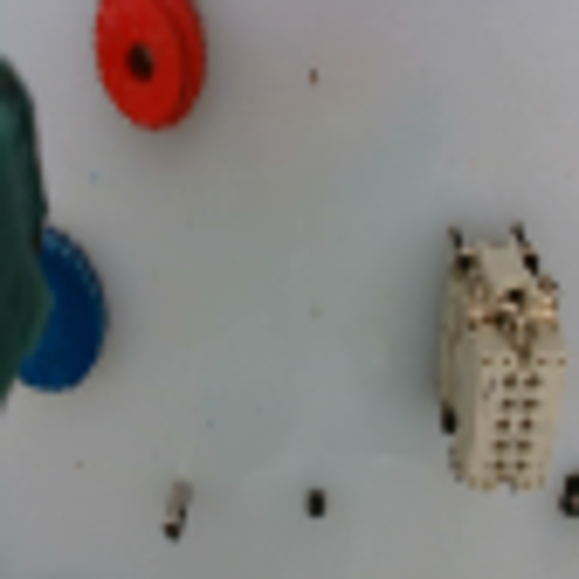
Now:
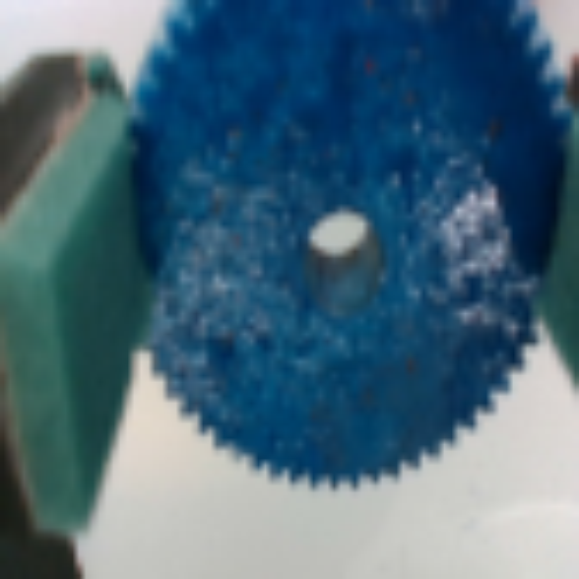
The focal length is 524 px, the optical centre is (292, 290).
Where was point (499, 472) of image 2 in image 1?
out of view
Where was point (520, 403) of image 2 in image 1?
out of view
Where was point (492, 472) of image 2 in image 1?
out of view
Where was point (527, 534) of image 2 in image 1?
out of view
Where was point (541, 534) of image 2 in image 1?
out of view
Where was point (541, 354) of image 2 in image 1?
out of view
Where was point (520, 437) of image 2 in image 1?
out of view
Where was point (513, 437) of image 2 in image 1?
out of view
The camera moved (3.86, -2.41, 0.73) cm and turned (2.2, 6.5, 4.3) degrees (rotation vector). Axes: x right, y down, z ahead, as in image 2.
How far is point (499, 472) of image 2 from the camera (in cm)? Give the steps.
Match in image 1: out of view, so can't triangulate
Depth ≈ 33.2 cm
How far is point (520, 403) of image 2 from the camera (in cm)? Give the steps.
Match in image 1: out of view, so can't triangulate
Depth ≈ 32.8 cm
